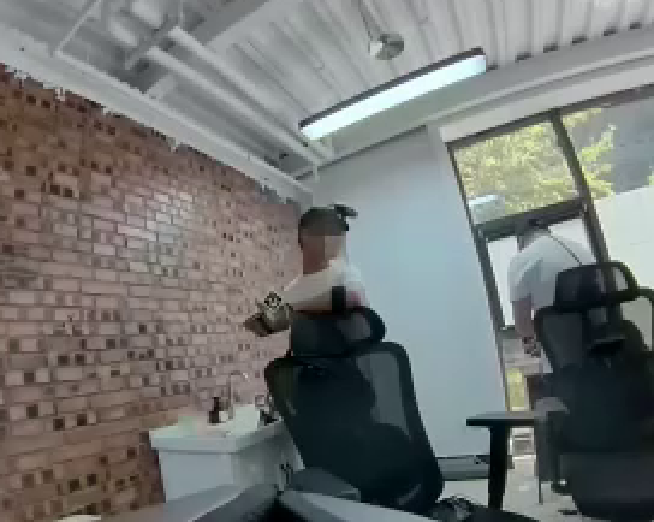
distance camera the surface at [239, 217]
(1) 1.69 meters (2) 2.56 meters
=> 2
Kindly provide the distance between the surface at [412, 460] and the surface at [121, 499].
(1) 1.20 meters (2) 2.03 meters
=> 1
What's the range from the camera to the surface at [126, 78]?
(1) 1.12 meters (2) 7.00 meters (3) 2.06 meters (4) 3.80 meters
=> 3
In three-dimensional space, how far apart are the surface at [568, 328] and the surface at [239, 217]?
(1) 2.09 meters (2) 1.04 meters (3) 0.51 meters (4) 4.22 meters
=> 1
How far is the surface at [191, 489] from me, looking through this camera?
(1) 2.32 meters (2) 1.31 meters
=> 2
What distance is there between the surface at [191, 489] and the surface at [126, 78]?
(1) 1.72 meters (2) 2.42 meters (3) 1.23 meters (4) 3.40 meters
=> 2
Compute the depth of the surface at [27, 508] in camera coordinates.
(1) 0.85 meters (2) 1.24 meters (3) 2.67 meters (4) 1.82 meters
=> 1
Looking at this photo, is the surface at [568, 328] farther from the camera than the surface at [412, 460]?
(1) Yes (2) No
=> 1
